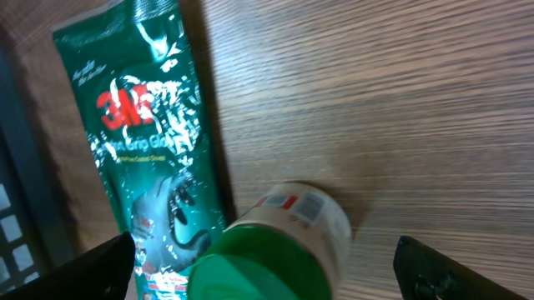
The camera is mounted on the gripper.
Prompt: I need to point straight at the packet at <123, 45>. How much left/right, how much up/down?
A) right by 10.5 cm, up by 5.9 cm B) left by 10.5 cm, down by 5.9 cm C) left by 10.5 cm, up by 5.9 cm D) right by 10.5 cm, down by 5.9 cm
Response: C

Prompt: Are the gripper fingertips closer than 4.4 cm to the green-lidded jar at <277, 255>?
A) No B) Yes
Response: B

Prompt: Give the distance from the end effector fingertips to the lid at <256, 267>.
Response: 1.6 cm

Prompt: how far till the fingertips are even with the packet at <123, 45>
A) 13.9 cm B) 6.6 cm C) 9.6 cm D) 4.6 cm
Response: A

